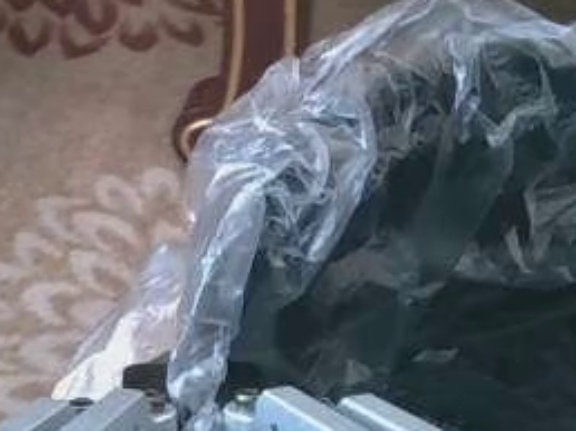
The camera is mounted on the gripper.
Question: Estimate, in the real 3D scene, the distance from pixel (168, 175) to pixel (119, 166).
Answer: 4.4 centimeters

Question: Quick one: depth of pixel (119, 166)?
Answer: 75.6 centimeters

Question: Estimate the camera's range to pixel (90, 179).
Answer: 73.6 centimeters

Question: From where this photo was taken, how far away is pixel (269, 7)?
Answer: 66.6 centimeters

